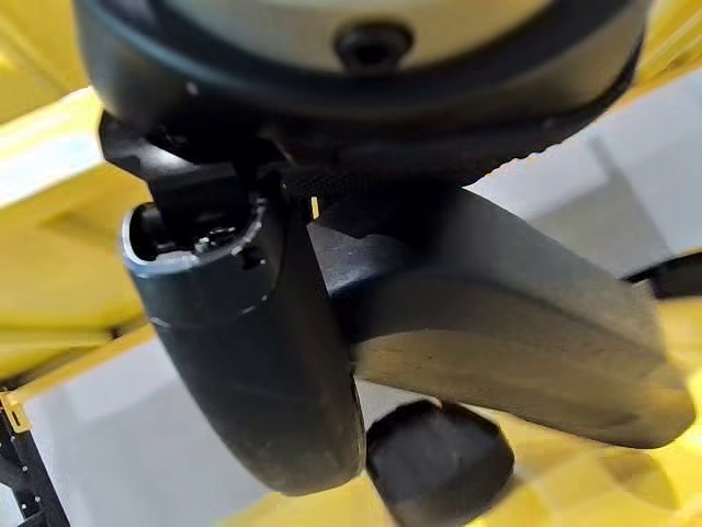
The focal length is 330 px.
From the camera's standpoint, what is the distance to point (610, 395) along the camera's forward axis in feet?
0.396

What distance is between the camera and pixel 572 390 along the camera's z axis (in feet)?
0.371

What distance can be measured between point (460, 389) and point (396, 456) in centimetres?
8.2

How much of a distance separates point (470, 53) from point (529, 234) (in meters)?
0.069

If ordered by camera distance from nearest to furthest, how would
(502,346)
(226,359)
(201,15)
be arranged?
(201,15), (226,359), (502,346)

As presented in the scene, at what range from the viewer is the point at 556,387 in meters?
0.110

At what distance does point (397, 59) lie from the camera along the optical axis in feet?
0.150

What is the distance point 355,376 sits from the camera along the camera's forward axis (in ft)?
0.305

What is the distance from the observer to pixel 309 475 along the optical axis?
0.085 metres

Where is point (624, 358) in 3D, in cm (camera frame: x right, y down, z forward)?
(9.4, 2.9, 11.2)

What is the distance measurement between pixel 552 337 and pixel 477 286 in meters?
0.034

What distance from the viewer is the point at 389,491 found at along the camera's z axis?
15.7cm

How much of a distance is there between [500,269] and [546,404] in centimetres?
6.3

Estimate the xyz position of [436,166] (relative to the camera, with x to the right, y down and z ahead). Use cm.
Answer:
(1.5, -1.9, 5.7)

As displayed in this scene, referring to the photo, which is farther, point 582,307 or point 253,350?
point 582,307

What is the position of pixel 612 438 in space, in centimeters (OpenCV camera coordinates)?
(12.2, 7.6, 15.2)

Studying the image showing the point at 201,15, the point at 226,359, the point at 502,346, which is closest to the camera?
the point at 201,15

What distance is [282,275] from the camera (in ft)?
0.201

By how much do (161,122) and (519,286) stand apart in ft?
0.286

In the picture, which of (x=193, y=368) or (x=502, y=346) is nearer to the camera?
(x=193, y=368)

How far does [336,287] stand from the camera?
3.15 inches

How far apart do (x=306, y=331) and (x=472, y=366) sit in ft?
0.184

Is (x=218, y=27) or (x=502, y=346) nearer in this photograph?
(x=218, y=27)
